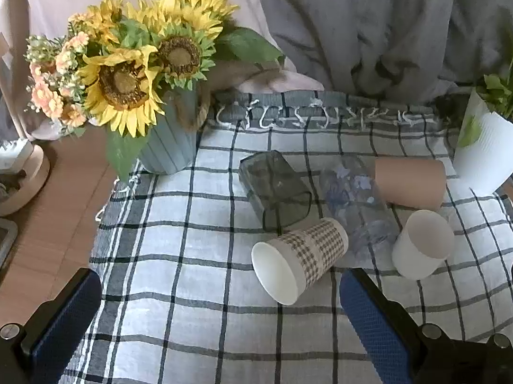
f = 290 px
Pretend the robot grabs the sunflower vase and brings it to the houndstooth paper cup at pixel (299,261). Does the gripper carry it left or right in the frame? right
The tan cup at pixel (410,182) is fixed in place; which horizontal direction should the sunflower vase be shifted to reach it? right
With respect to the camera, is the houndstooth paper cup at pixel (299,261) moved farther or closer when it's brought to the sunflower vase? farther
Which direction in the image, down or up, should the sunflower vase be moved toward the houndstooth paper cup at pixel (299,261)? down
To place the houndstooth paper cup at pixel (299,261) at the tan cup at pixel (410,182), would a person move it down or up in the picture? up
